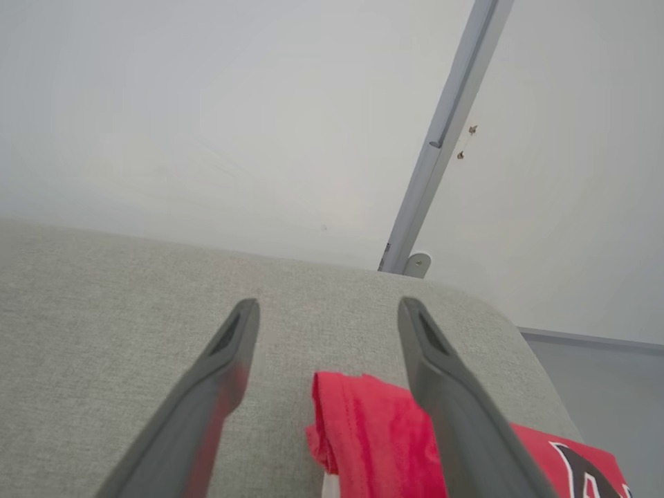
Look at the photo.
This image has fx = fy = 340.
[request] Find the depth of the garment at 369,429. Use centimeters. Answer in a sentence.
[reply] The range from the camera to the garment at 369,429 is 20.0 cm.
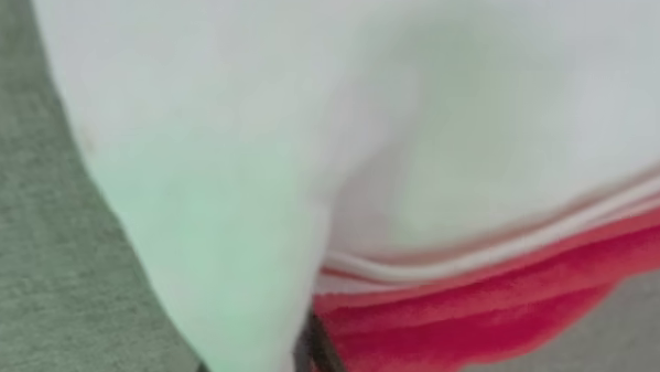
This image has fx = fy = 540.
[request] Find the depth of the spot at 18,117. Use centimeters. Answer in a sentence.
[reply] The range from the camera to the spot at 18,117 is 8.0 cm.
